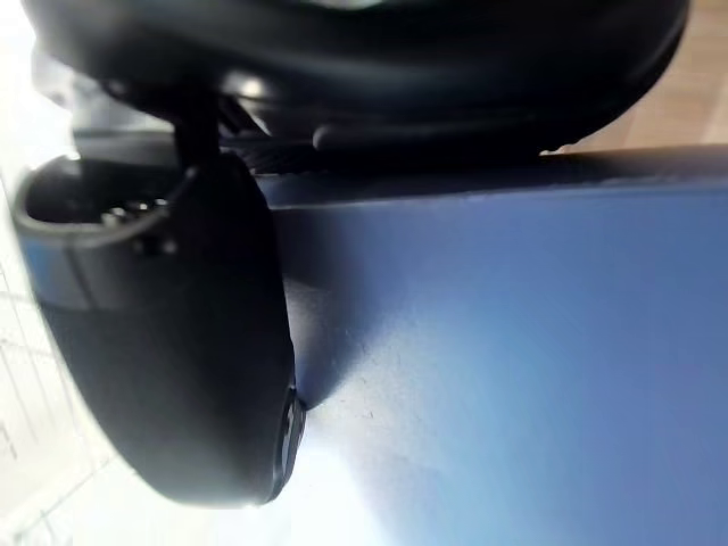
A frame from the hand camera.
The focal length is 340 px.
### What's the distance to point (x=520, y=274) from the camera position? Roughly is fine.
6 centimeters.

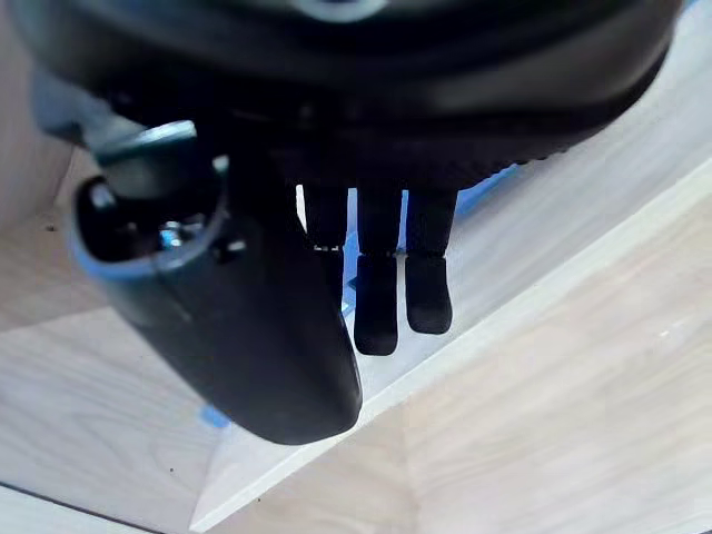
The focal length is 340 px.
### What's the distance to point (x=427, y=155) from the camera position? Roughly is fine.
6 centimeters.

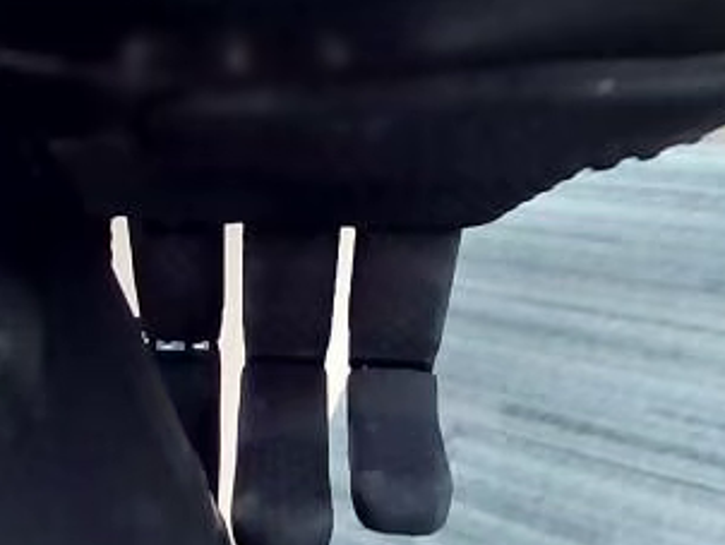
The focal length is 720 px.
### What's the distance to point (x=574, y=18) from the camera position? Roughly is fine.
6 centimeters.

